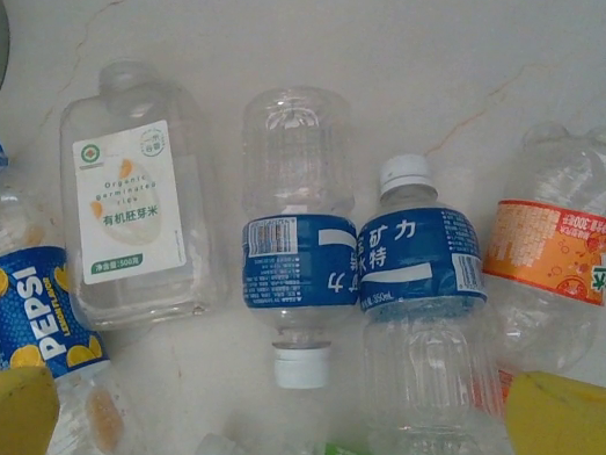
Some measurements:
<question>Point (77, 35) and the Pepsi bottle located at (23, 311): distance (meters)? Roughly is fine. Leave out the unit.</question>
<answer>0.22</answer>
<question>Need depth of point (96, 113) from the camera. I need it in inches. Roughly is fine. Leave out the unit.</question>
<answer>10</answer>
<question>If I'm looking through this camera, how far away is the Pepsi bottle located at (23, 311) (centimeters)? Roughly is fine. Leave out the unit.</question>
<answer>24</answer>
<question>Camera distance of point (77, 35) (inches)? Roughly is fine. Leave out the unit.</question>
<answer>13</answer>
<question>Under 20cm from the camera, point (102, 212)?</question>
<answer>No</answer>
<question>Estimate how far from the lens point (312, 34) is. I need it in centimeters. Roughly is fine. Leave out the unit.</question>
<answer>32</answer>
